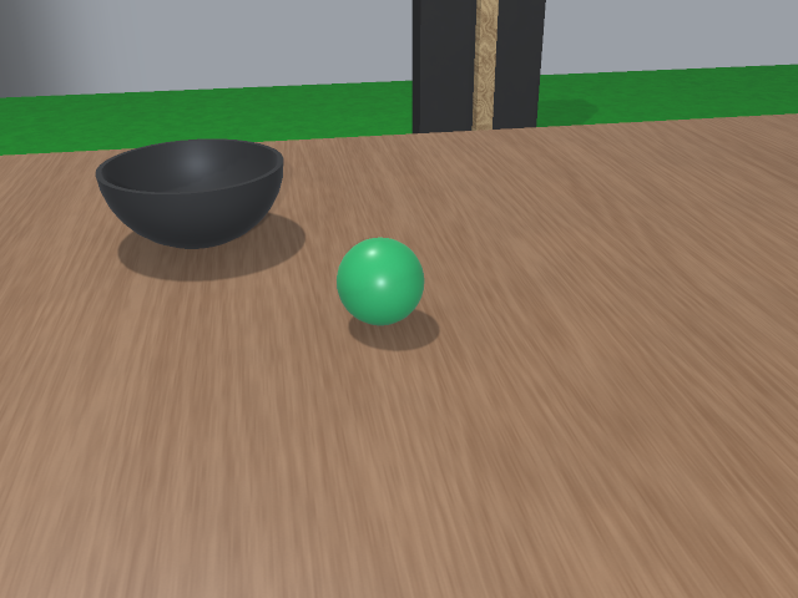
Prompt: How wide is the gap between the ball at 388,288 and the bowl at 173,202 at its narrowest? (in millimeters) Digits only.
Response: 82

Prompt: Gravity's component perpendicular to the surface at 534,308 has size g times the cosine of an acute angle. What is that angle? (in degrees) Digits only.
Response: 0

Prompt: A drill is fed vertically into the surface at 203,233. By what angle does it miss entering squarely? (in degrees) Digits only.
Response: 54

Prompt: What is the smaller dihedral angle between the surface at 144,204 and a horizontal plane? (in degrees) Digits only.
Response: 81

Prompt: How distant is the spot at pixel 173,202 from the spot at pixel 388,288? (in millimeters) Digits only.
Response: 133

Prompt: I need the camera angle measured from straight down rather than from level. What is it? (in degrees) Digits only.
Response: 63

